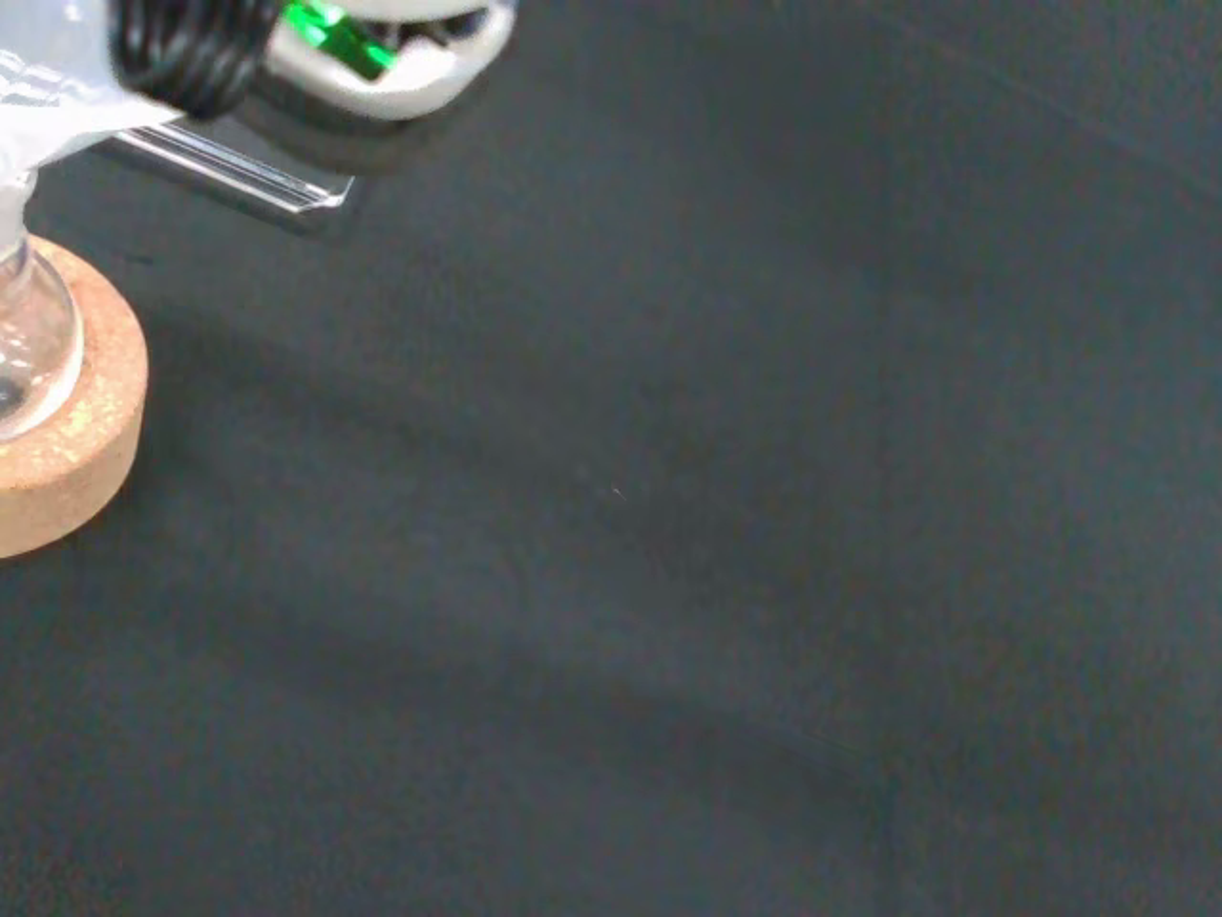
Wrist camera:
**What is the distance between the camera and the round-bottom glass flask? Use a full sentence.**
By my estimate, the round-bottom glass flask is 25.5 centimeters from the camera.

